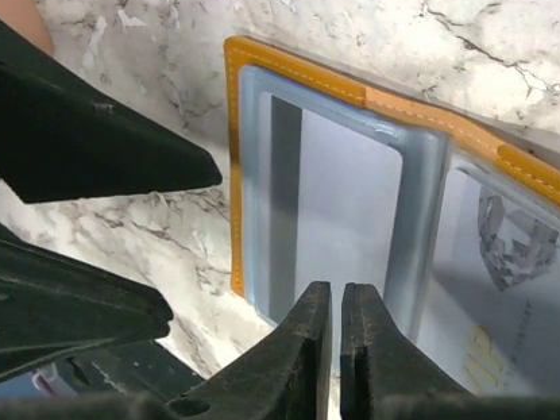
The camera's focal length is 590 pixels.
In this picture, how far from the camera is the spot at 275,100? Measure in cm. No need to be exact. Number only.
Answer: 17
delta depth the spot at 205,135 vs the spot at 528,309? Measure in cm. No need to be exact. Number only.
Answer: 10
The spot at 61,16 or the spot at 544,250, farther from camera?
Answer: spot at 61,16
Distance from camera to the spot at 78,203: does it exceed 60 centimetres? Yes or no?
Answer: no
Quick one: depth of the spot at 320,304? Measure in cm. No need to be exact. Number only.
Answer: 13
I'm wondering how far the spot at 320,304 is from the spot at 78,203. Measure in cm. No need to be exact. Number only.
Answer: 25
need distance the spot at 528,309 to the spot at 61,16
Measure in cm. No need to be exact. Number only.
Answer: 24
